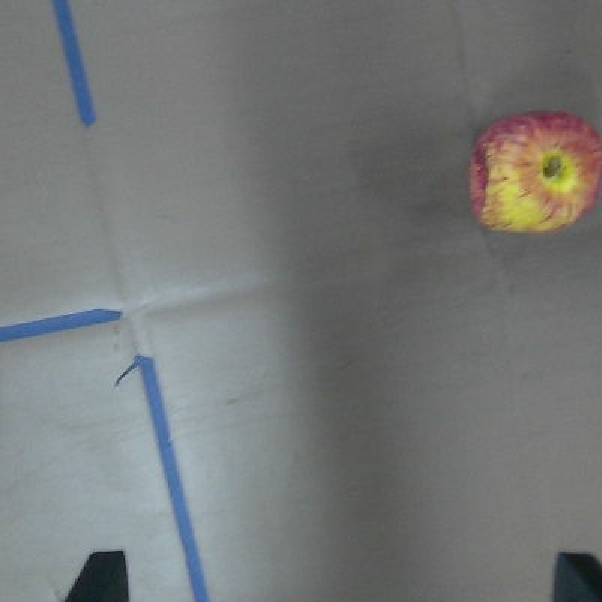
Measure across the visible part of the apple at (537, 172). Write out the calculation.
True size ≈ 6.4 cm
Endpoints: (537, 111), (537, 231)
Size in the image = 231 − 111 = 120 px
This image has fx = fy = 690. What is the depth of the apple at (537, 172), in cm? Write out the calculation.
Depth = focal length × true size ÷ size in the image = 690 × 6.4 ÷ 120 = 36.8 cm
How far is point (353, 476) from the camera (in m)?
0.465
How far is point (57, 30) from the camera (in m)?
0.427
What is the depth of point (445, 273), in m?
0.444
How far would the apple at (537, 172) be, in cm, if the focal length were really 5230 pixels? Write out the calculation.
Depth = focal length × true size ÷ size in the image = 5230 × 6.4 ÷ 120 = 278.9 cm
